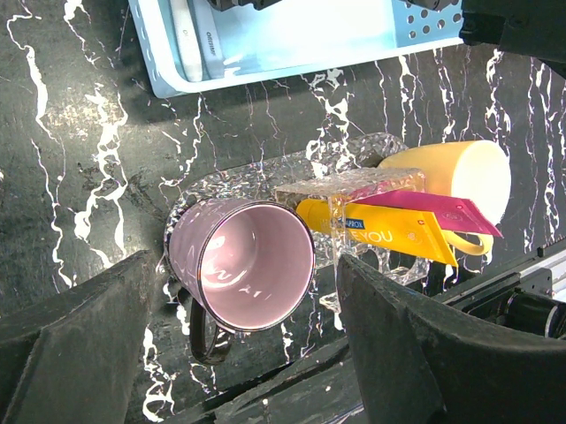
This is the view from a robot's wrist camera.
Query: Estimate the distance from the camera to the point at (x=426, y=75). Give it in m. Roughly is fine. Leave out the unit.
Result: 0.45
Query: Depth of the point at (x=382, y=24) from the viewer, in m? Roughly is fine. Leave out the unit.
Result: 0.40
Query: distance from camera to the point at (x=33, y=135), in m? Roughly is fine. Leave out the unit.
Result: 0.25
Query: So how far is the point at (x=248, y=359) from the point at (x=196, y=305), in m? Roughly is fine. Leave out the unit.
Result: 0.12
